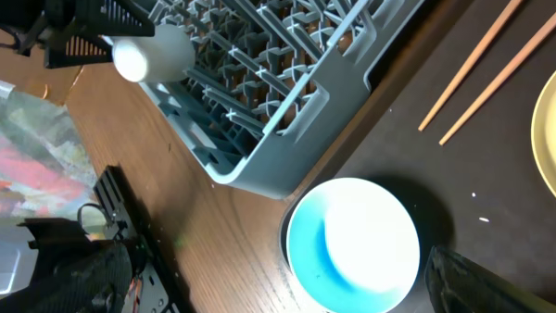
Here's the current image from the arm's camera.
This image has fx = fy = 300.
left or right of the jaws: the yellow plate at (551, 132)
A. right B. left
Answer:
A.
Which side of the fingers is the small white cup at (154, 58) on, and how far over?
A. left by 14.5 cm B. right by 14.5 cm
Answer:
A.
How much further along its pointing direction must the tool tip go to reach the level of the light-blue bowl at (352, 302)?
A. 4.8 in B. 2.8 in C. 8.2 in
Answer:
A.
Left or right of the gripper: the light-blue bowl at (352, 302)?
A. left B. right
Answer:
B.
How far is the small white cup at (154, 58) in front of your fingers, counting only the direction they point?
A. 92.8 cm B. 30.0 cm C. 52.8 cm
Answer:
B.
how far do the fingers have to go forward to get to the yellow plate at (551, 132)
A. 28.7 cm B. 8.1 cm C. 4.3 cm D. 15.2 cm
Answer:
D.
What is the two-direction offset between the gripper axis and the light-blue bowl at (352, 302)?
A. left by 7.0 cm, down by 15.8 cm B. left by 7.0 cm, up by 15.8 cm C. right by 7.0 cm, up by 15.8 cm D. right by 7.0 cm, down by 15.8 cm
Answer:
D.
